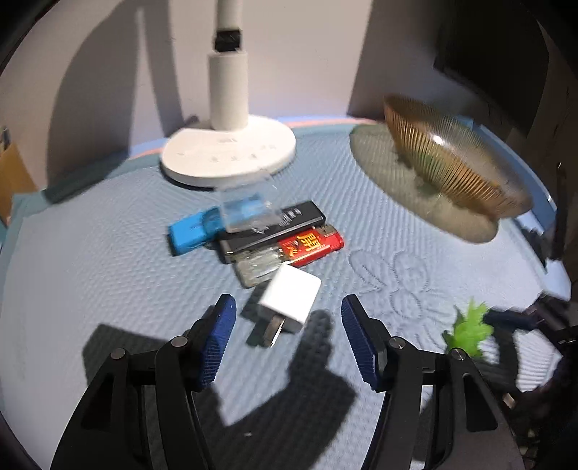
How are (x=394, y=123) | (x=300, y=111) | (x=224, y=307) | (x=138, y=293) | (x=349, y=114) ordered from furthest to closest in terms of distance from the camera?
(x=349, y=114) → (x=300, y=111) → (x=394, y=123) → (x=138, y=293) → (x=224, y=307)

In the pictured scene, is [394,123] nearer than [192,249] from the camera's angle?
No

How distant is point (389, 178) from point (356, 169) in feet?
0.139

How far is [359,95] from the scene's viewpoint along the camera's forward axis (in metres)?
0.336

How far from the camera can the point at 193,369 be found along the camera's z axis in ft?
0.213

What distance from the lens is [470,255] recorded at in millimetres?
175

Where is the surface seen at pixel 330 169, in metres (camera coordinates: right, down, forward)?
(0.047, -0.078, 0.228)

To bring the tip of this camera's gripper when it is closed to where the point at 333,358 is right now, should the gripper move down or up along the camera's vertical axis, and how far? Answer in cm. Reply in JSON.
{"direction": "down", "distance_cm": 3.4}

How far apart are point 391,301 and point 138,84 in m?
0.381

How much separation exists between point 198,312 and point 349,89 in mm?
409

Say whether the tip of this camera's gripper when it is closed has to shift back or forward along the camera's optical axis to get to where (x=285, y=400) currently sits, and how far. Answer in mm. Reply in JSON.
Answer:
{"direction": "back", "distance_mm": 30}

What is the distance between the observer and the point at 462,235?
0.626 feet

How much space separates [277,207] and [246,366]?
0.118 meters

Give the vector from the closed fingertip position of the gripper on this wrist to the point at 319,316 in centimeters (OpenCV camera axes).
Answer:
(2.1, 1.2, 0.2)

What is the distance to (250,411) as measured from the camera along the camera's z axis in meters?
0.094

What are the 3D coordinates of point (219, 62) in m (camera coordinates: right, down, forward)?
(-0.072, -0.191, 0.172)

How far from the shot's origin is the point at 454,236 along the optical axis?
0.189 meters

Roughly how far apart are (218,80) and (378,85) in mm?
311

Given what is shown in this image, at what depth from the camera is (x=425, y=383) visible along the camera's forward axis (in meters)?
0.062

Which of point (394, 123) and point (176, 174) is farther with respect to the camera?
point (394, 123)

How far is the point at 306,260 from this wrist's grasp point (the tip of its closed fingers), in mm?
32

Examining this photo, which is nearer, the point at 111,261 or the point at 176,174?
the point at 111,261

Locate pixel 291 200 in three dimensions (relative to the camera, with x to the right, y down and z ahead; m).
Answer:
(0.004, -0.036, 0.192)

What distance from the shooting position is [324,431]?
0.089 metres

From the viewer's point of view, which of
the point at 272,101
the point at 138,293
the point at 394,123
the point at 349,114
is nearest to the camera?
the point at 138,293

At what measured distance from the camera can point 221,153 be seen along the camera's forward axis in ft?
0.675

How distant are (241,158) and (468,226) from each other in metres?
0.269
